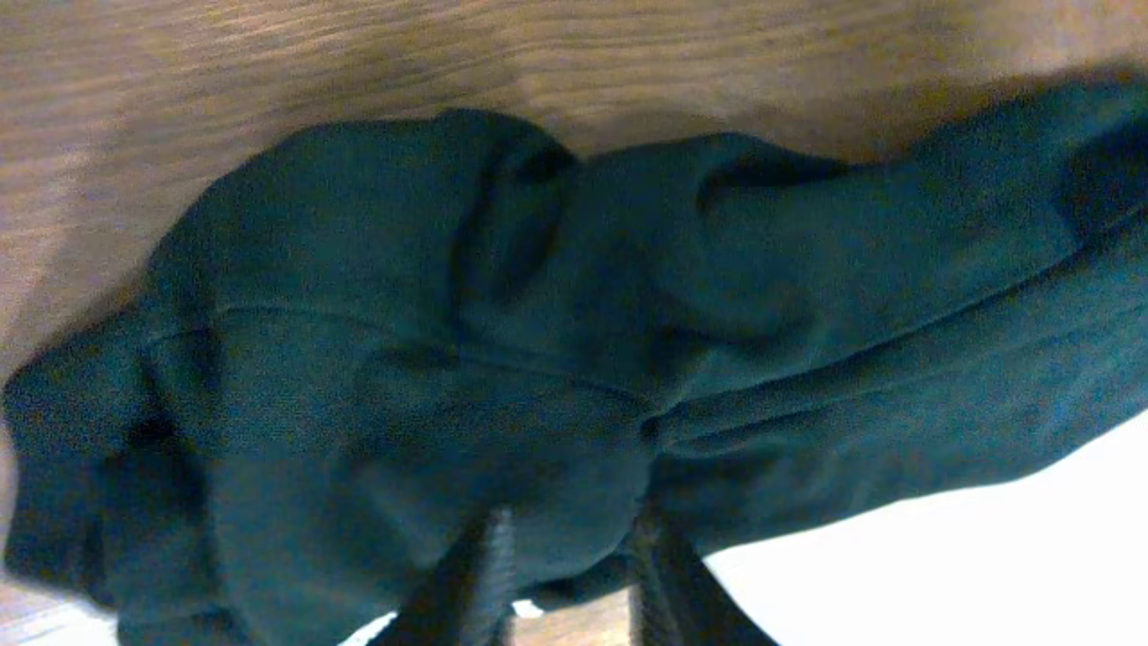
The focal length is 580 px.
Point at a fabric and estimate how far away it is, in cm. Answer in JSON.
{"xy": [460, 322], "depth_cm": 20.1}
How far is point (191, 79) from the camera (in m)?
0.20
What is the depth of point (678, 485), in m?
0.24
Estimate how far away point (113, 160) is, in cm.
19.9
